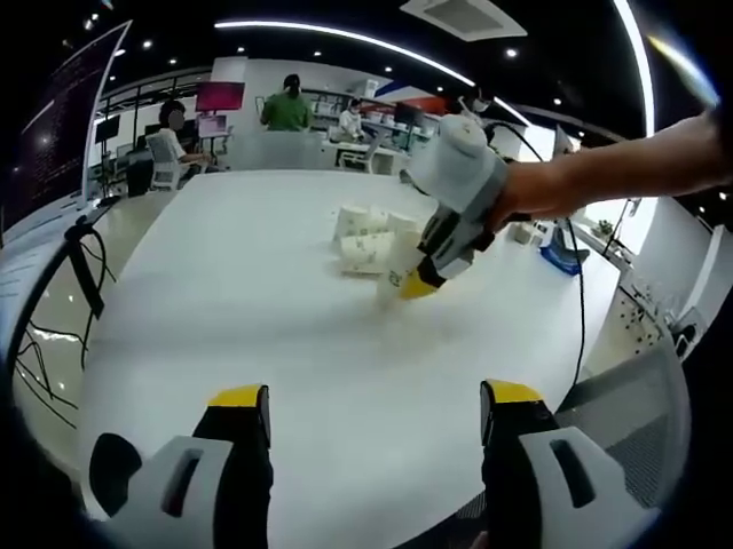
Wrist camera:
distance camera to the surface at (372, 108) - 4.521 metres.
the surface at (435, 317) z-depth - 0.341 metres.
camera-to-surface at (294, 337) distance - 0.263 metres.
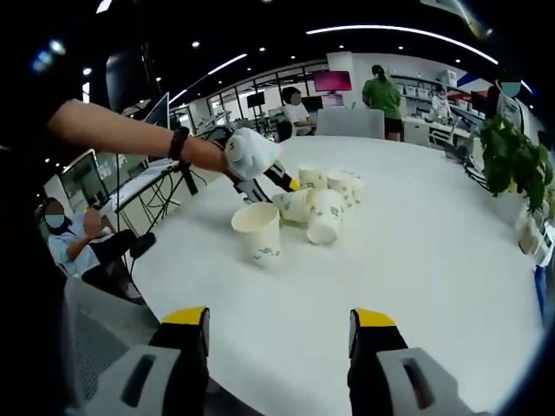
distance camera to the surface at (272, 102) - 4.460 metres.
the surface at (412, 309) z-depth - 0.177 metres.
camera-to-surface at (310, 85) distance - 3.891 metres.
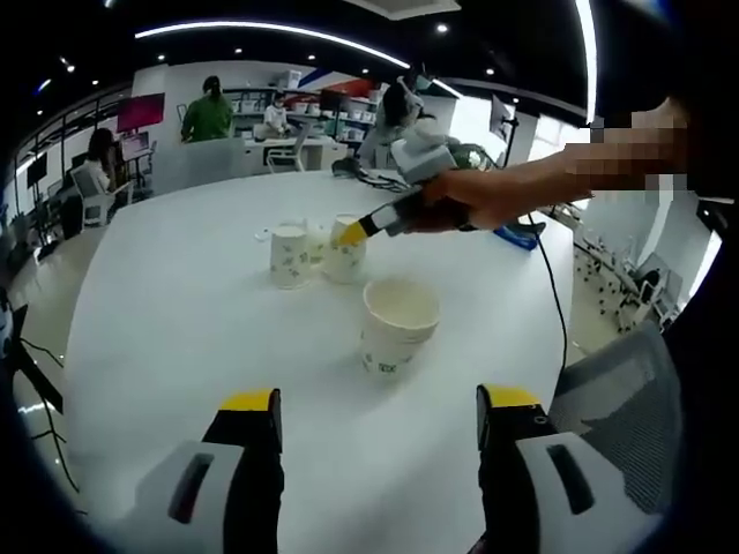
distance camera to the surface at (245, 350) - 0.253 metres.
the surface at (400, 311) z-depth - 0.232 metres.
camera-to-surface at (524, 300) distance - 0.449 metres.
